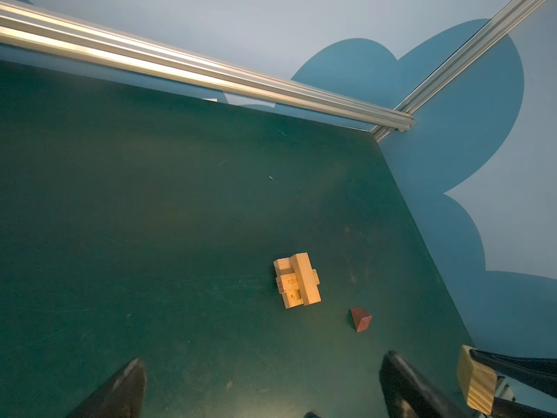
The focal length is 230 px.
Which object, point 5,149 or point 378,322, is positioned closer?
point 5,149

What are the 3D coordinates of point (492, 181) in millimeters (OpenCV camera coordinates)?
(509, -57, 610)

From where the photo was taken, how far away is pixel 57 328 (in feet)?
0.707

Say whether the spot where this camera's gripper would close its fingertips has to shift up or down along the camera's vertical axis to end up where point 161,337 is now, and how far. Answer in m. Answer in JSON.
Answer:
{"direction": "down", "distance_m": 0.084}

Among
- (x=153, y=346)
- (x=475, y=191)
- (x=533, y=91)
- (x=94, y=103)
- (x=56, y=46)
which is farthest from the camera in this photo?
(x=475, y=191)

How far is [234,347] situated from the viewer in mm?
299

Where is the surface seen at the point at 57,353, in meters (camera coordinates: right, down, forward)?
(-0.222, 0.135, 0.207)

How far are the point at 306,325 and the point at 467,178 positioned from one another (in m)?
0.571

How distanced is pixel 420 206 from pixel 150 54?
74.5 centimetres

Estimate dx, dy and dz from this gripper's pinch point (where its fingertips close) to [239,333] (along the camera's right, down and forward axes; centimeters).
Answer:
(-4.8, 10.3, 22.2)

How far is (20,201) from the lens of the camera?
9.65 inches

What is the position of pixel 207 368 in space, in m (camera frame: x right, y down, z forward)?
(-0.090, 0.186, 0.272)

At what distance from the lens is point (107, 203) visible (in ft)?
0.954

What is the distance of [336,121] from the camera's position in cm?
68.1

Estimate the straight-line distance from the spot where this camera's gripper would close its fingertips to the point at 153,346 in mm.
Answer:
233

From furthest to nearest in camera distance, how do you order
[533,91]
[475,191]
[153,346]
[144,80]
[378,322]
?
[475,191] > [533,91] > [378,322] > [144,80] > [153,346]

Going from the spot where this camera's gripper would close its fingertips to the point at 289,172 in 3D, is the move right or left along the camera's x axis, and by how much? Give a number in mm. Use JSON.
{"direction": "right", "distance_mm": 27}

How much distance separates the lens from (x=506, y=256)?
58.6cm

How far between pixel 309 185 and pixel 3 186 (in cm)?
46.6

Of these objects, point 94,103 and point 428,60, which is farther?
point 428,60

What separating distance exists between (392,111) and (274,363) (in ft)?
2.194

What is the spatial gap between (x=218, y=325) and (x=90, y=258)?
0.570 feet

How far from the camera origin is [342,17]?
458mm

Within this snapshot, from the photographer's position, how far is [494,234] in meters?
0.604

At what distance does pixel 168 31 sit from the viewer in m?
0.372

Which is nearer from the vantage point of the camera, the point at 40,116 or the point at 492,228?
the point at 40,116

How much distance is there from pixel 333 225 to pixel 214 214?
26.3 centimetres
